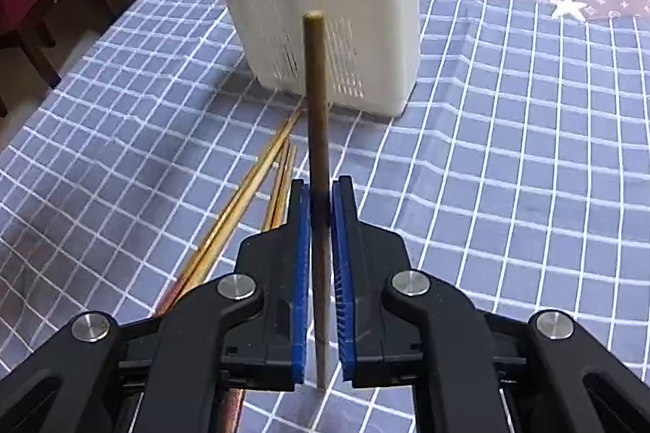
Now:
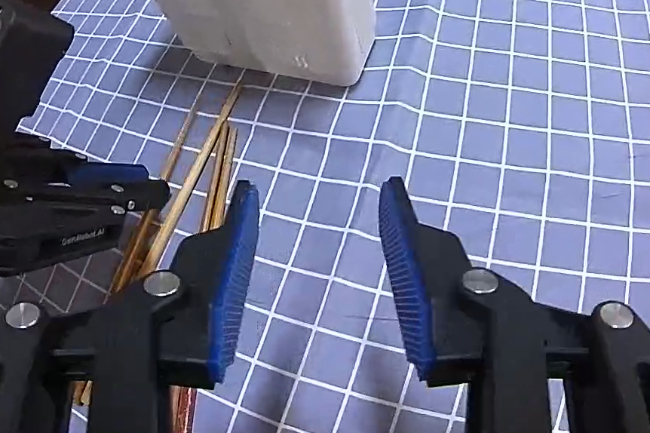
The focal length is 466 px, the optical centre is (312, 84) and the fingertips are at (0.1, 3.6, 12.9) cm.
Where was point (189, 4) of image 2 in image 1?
[266, 36]
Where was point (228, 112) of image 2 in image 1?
[290, 129]
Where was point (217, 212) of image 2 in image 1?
[279, 213]
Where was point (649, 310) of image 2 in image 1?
[634, 306]
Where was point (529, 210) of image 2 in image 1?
[538, 222]
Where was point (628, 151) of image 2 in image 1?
[619, 181]
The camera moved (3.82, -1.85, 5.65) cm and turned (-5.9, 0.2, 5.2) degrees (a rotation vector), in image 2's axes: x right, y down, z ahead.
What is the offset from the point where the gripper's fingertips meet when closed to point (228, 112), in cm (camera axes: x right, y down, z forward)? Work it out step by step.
Same point in image 1: (290, 129)
Lens distortion: small
With the camera's turn undone = (290, 129) rotated by (5.9, -0.2, -5.2) degrees = (290, 83)
Disparity in x = 290 - 228 = 62 px
Pixels from centre = 290 - 312 = -22 px
Depth = (focal length · move right - pixels from centre · move ahead) / disparity = (466 · 3.82 - (-22) · 5.65) / 62 = (1780.12 - (-124.3)) / 62 = 1904.42 / 62 = 30.7 cm
Right of the camera = (x - centre x) · depth / focal length = (228 - 312) · 30.7 / 466 = -5.5 cm
Down from the camera = (y - centre y) · depth / focal length = (112 - 84) · 30.7 / 466 = 1.8 cm
From the fingertips = (right, down, depth) - fingertips = (-5.5, 1.8, 30.7) - (0.1, 3.6, 12.9) = (-5.6, -1.8, 17.8) cm
Is that point where the fingertips would close? no
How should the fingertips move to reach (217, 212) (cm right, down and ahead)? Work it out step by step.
Same point in image 1: (279, 213)
Lens distortion: small
With the camera's turn undone = (279, 213) rotated by (5.9, -0.2, -5.2) degrees = (288, 165)
Disparity in x = 288 - 217 = 71 px
Pixels from centre = 288 - 312 = -24 px
Depth = (focal length · move right - pixels from centre · move ahead) / disparity = (466 · 3.82 - (-24) · 5.65) / 71 = (1780.12 - (-135.6)) / 71 = 1915.72 / 71 = 27.0 cm
Right of the camera ≈ -5.8 cm
Down from the camera ≈ 7.8 cm
From the fingertips = (right, down, depth) - fingertips = (-5.8, 7.8, 27.0) - (0.1, 3.6, 12.9) = (-5.9, 4.2, 14.1) cm
Is that point where the fingertips would close? no
